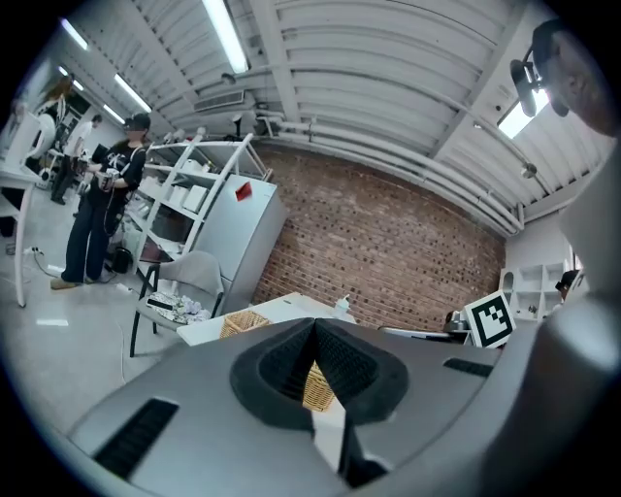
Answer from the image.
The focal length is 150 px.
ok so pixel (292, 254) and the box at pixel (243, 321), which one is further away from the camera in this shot pixel (292, 254)
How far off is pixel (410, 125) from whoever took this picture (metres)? 1.26
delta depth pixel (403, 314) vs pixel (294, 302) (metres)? 0.37
